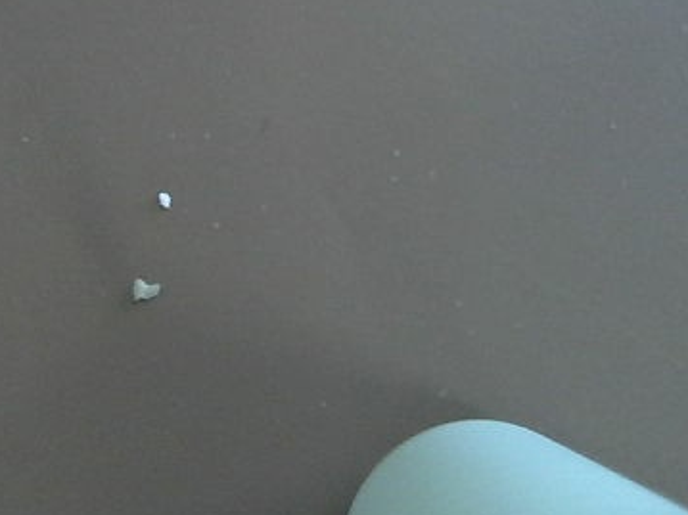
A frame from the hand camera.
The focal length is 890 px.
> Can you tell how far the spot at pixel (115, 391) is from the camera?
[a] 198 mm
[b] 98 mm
a
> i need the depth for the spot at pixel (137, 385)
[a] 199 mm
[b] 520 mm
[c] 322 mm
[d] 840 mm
a
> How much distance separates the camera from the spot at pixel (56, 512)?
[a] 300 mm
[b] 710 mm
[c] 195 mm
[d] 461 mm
c
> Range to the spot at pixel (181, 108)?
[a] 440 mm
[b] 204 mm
b
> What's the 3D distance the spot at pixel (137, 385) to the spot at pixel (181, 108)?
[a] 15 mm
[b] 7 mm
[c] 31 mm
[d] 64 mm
d
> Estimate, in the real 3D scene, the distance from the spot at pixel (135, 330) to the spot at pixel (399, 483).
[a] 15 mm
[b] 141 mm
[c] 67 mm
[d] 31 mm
c
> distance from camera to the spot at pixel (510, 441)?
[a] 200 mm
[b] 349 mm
a
